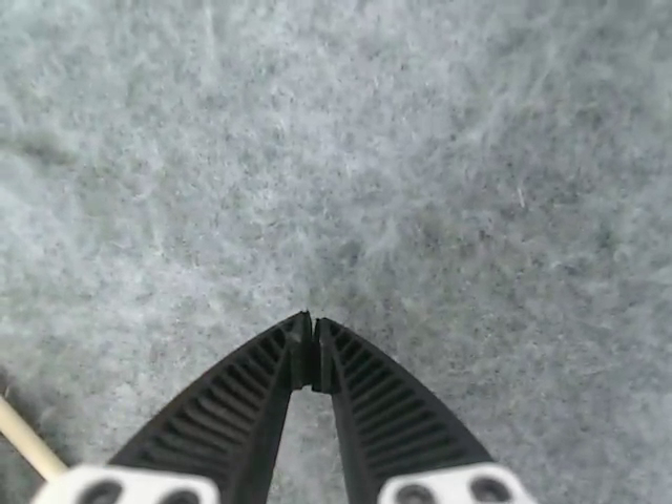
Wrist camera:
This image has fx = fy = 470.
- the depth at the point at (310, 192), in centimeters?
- 12.8 centimetres
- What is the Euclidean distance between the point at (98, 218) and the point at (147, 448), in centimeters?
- 7.1 centimetres
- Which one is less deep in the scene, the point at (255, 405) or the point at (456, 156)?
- The point at (255, 405)
